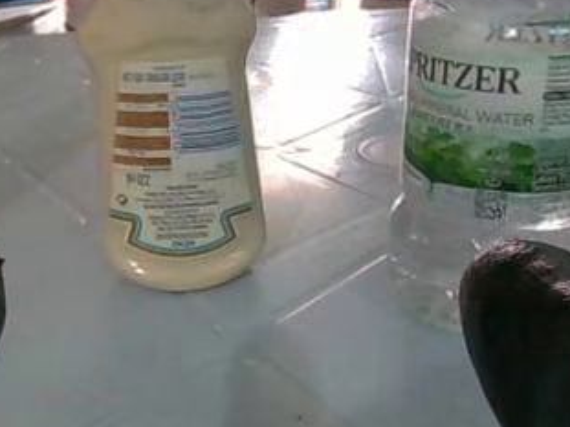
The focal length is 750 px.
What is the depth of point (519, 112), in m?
0.20
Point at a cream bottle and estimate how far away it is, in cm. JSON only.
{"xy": [173, 81], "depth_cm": 23.8}
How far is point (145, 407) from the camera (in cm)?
22.4
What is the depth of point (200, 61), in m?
0.24
